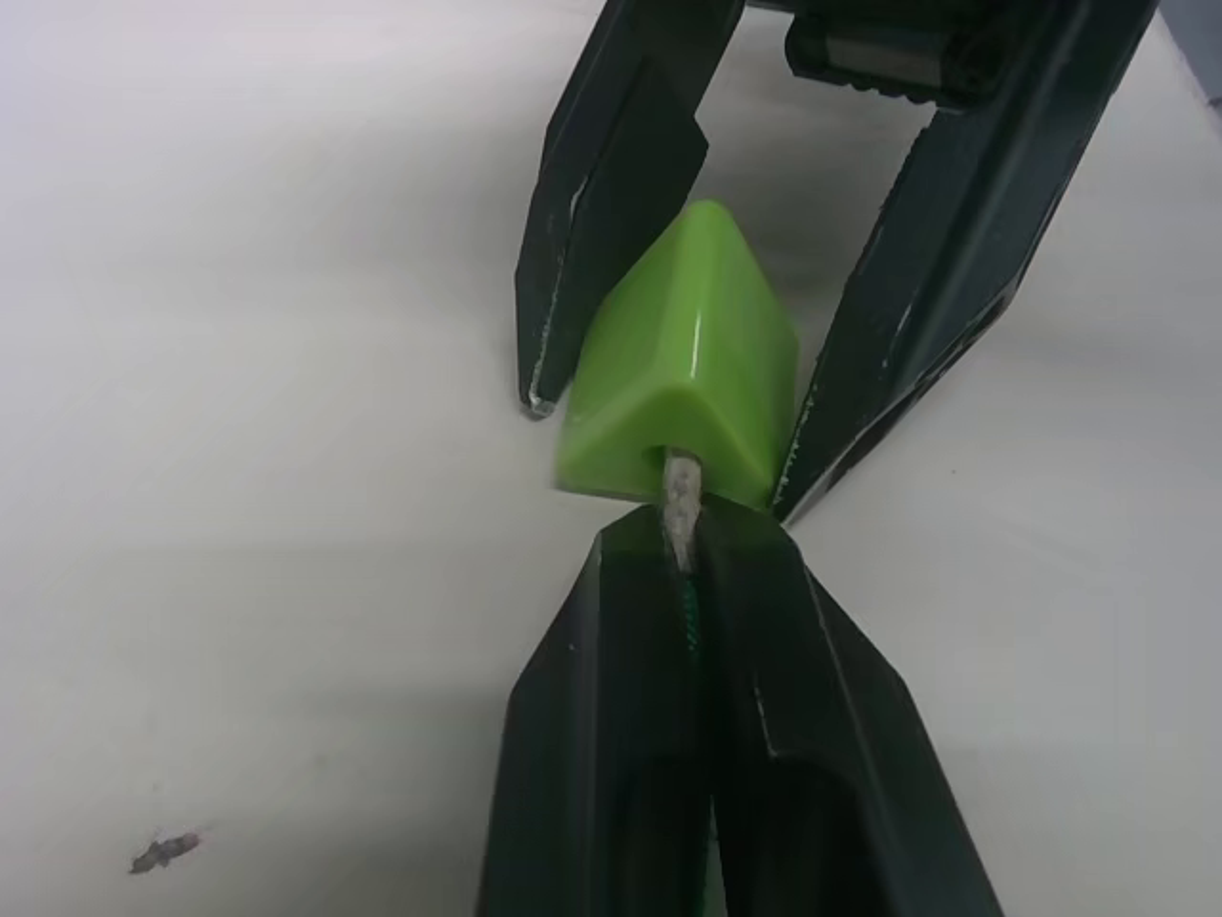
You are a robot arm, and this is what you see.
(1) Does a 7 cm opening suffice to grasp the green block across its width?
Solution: Yes
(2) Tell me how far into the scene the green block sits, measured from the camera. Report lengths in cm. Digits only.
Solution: 9.1
